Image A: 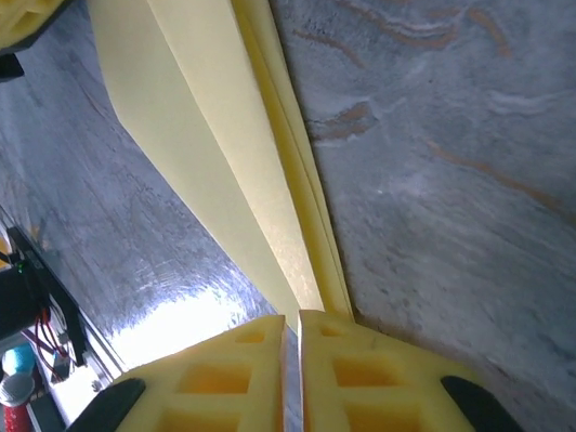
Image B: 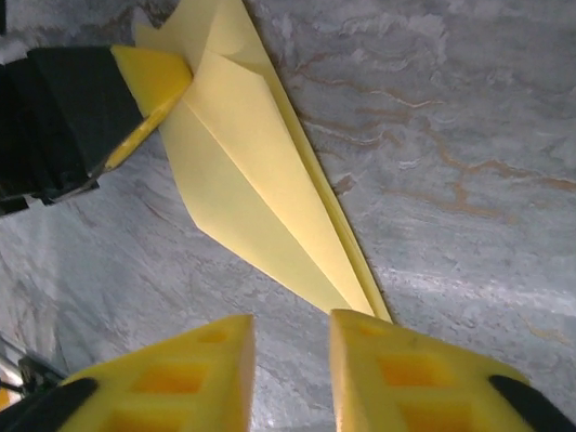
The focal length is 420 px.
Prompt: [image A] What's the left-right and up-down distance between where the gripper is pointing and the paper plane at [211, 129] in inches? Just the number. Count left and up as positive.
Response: (0.9, 1.3)

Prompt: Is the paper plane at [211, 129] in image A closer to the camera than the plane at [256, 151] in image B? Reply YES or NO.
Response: YES

